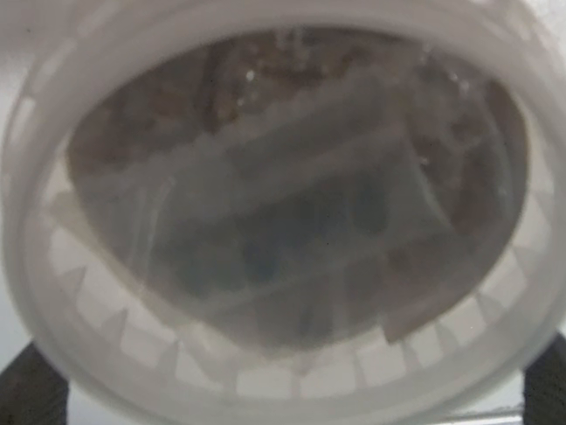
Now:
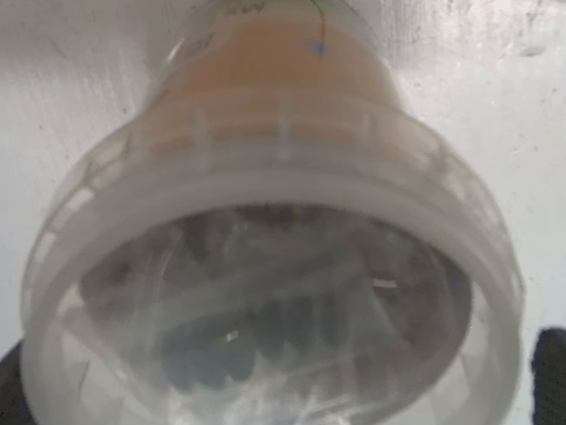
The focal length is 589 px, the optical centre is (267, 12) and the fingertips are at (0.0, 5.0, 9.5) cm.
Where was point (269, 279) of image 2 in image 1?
[293, 157]
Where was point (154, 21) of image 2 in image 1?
out of view
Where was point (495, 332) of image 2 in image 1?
[558, 208]
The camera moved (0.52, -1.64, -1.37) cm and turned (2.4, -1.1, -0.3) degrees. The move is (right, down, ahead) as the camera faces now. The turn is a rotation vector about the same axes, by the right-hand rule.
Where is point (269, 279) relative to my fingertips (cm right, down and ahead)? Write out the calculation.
In image 1: (293, 157)
Lens distortion: small, but non-square pixels can throw off triangulation
Depth by eye ~ 8.0 cm
Right of the camera ~ 0.0 cm
Down from the camera ~ 3.4 cm
Offset = (right, down, depth) - fingertips = (0.0, 3.4, 8.0) - (0.0, 5.0, 9.5) = (0.0, -1.6, -1.5) cm
Is that point where the fingertips would close? no
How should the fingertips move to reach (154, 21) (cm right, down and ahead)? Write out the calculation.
In image 1: out of view, so can't triangulate
Depth by eye ~ 12.7 cm
Right of the camera = (x - centre x) * depth / focal length = (154 - 267) * 12.7 / 589 = -2.4 cm
Down from the camera = (y - centre y) * depth / focal length = (21 - 12) * 12.7 / 589 = 0.2 cm
Offset = (right, down, depth) - fingertips = (-2.4, 0.2, 12.7) - (0.0, 5.0, 9.5) = (-2.4, -4.8, 3.2) cm
Is that point where the fingertips would close? no
